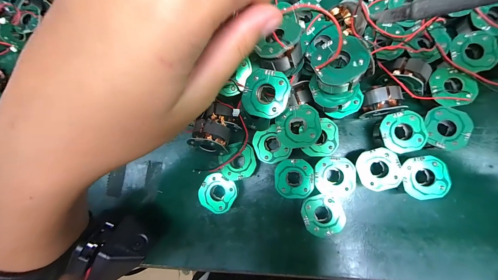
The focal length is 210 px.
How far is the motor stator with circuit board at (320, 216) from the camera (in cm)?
16.9
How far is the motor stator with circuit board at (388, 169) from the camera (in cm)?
16.6
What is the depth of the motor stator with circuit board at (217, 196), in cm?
18.3
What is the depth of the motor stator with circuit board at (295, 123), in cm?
15.7
